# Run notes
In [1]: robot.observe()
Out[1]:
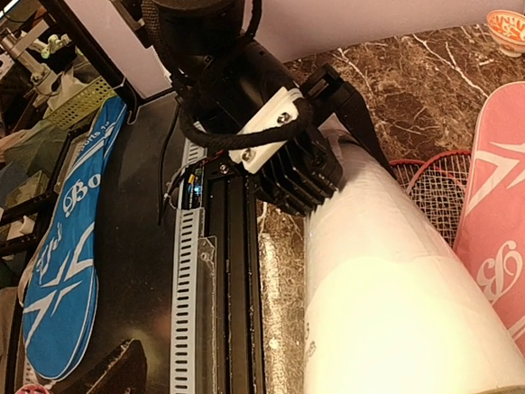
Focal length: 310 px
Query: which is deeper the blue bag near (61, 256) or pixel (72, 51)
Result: pixel (72, 51)
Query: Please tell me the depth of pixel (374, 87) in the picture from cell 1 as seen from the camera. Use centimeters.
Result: 47.8 centimeters
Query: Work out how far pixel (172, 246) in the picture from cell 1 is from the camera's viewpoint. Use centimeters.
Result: 44.2 centimeters
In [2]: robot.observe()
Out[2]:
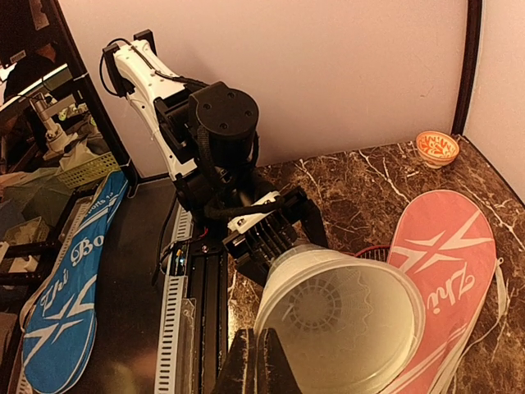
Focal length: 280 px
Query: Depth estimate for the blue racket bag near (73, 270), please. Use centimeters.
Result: 52.8 centimeters
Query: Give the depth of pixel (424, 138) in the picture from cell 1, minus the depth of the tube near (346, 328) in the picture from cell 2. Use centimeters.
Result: 27.3 centimeters
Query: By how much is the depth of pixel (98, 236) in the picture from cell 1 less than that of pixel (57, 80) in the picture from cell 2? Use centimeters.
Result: 9.7 centimeters
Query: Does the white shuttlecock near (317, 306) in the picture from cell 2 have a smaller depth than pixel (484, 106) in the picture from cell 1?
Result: yep
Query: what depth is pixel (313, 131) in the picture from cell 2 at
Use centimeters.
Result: 73.6 centimeters
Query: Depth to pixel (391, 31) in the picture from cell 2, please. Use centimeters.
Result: 54.6 centimeters
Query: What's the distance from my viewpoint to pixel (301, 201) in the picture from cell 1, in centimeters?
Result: 13.8 centimeters
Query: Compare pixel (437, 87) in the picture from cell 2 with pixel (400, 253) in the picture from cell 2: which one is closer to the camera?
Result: pixel (400, 253) in the picture from cell 2
